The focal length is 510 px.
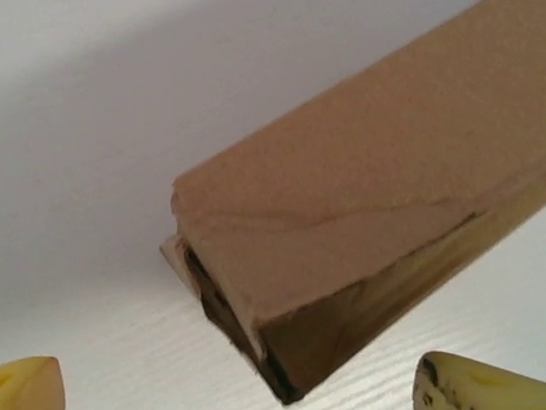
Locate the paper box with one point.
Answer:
[404, 180]

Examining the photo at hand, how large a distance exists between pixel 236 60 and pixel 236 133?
1.18 inches

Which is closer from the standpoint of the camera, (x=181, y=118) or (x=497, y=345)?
(x=181, y=118)

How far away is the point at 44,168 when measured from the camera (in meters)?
0.18

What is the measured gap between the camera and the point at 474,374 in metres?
0.08

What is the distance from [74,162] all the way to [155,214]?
36 millimetres

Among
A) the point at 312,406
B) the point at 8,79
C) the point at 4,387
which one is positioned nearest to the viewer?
the point at 4,387

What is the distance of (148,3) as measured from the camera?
0.635 feet

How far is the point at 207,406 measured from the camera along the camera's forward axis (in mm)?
190

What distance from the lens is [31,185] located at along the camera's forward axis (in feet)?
0.59

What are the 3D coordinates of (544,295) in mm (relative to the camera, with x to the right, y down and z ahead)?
(116, 39, 228)

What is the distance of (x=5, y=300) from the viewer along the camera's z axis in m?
0.17

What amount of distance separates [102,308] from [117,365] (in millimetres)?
21

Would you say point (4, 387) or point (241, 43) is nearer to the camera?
point (4, 387)

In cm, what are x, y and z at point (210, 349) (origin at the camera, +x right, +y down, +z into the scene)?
(-2.4, 5.5, 19.1)

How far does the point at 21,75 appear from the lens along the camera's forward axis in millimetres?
180

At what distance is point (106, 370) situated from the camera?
182mm

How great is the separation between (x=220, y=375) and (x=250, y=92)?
11.0cm
